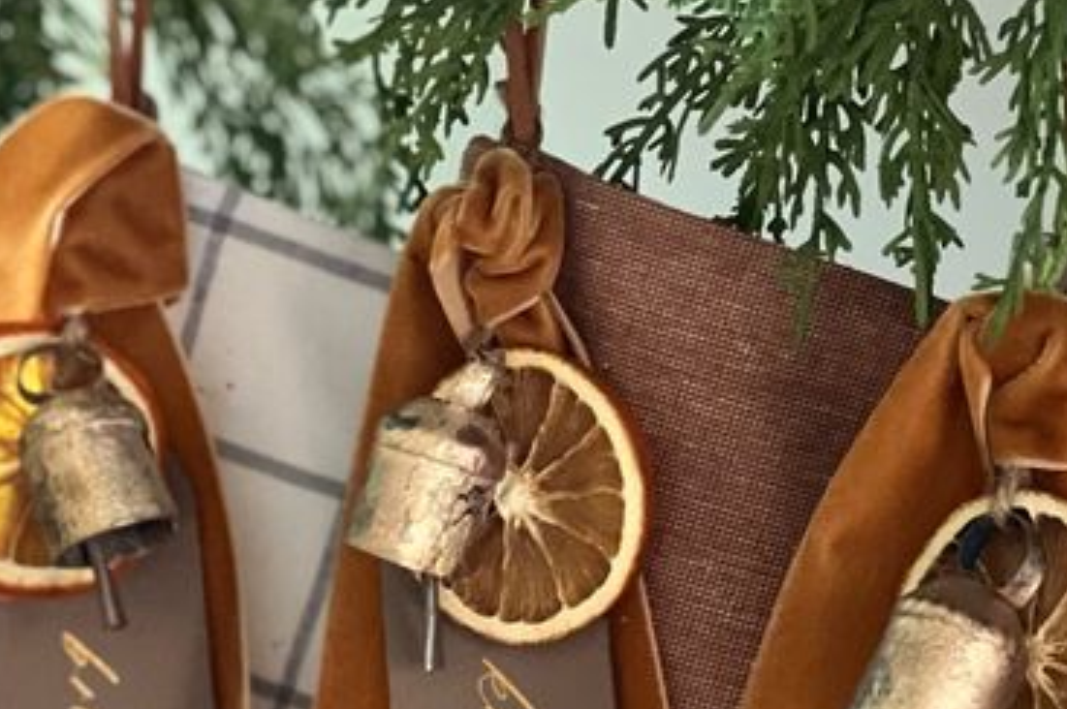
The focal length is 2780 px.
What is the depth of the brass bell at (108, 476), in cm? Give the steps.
Edges: (45, 366), (126, 619)
True size ≈ 6.9 cm
Apparent size = sqrt((126 - 45)^2 + (619 - 366)^2) = 266 px
Depth = focal length * true size / apparent size = 2780 * 6.9 / 266 = 72.1 cm
